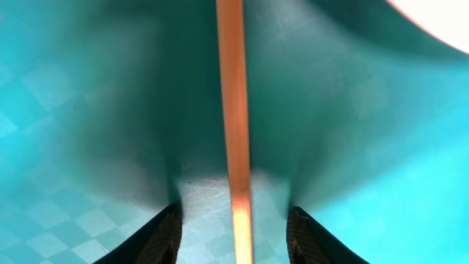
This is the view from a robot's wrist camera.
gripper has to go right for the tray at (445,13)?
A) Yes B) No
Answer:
A) Yes
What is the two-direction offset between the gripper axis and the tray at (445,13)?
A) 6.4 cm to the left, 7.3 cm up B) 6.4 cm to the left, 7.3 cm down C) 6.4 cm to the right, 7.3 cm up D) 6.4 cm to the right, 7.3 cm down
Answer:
C) 6.4 cm to the right, 7.3 cm up
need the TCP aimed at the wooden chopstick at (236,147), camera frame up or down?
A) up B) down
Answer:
A) up
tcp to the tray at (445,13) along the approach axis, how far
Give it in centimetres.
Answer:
0.8 cm
